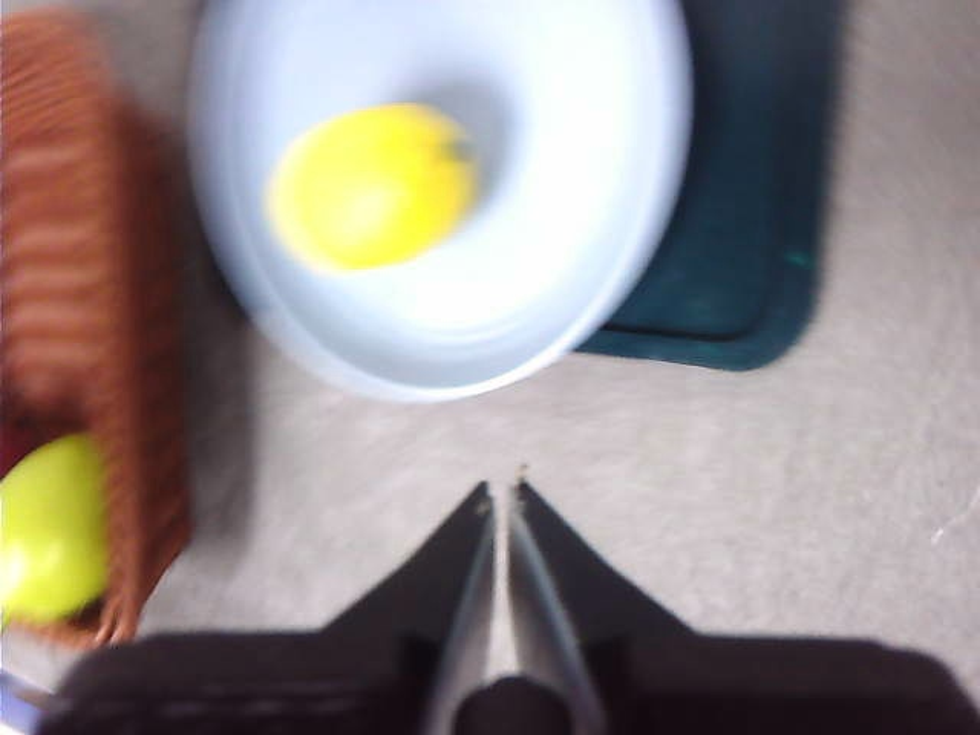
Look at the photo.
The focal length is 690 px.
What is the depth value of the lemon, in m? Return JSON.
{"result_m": 0.220}
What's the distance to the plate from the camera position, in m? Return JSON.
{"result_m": 0.233}
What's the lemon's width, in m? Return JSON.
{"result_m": 0.050}
